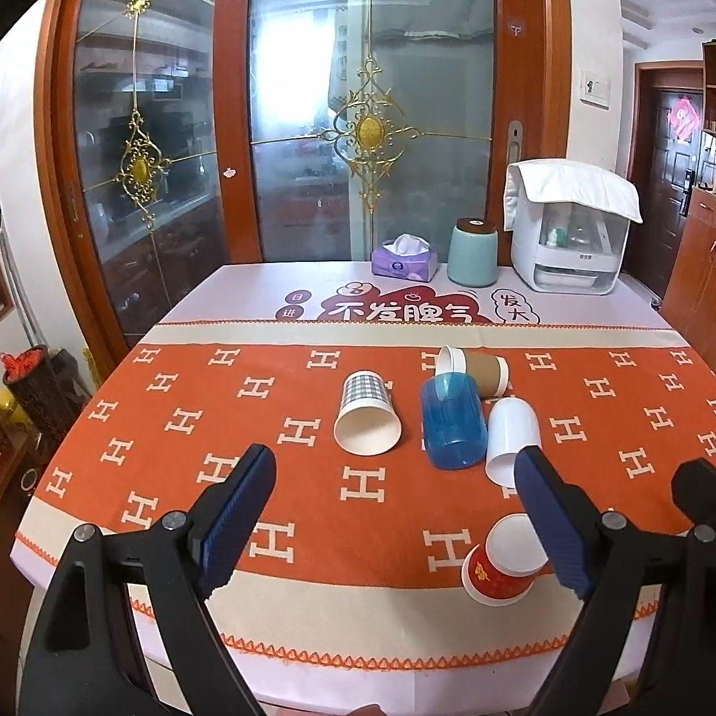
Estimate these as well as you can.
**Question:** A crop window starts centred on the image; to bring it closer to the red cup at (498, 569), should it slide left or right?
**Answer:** right

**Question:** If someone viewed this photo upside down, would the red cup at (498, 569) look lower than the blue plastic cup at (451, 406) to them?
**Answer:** no

